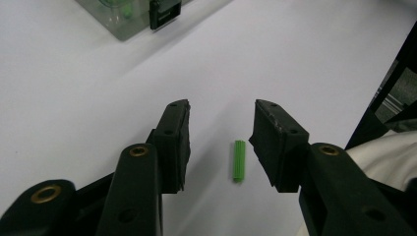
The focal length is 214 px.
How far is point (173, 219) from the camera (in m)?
0.117
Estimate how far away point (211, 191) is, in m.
0.126
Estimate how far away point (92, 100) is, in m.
0.134
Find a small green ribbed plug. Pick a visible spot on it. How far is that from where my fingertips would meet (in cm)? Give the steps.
Where the fingertips would meet: pixel (217, 108), depth ≈ 10.8 cm
Small green ribbed plug: pixel (239, 160), depth ≈ 13.3 cm
Forward = object depth - fingertip depth = 13.3 - 10.8 = 2.5 cm
Right of the fingertips ≈ 1.5 cm
Down from the fingertips ≈ 3.1 cm
Straight-line distance = √(forward² + right² + down²) = √(2.5² + 1.5² + 3.1²) = 4.3 cm
